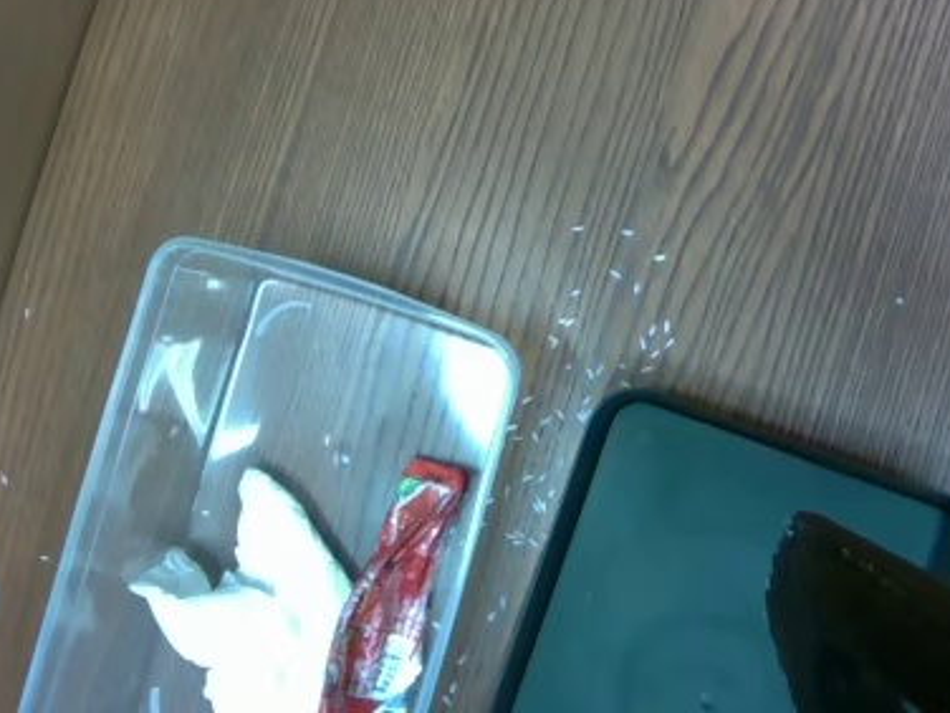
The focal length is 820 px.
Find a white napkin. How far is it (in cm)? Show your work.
Location: (248, 628)
Edge pixels: (185, 657), (330, 556)
Span in pixels = sqrt((330 - 185)**2 + (657 - 556)**2) = 177 px
Physical span ~ 8.9 cm
Depth = focal length * physical span / span in pixels = 820 * 8.9 / 177 = 41.2 cm
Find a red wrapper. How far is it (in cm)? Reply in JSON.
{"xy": [372, 666], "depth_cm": 40.6}
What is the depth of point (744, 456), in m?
0.397
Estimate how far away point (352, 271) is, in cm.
47.3
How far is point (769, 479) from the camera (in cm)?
39.2
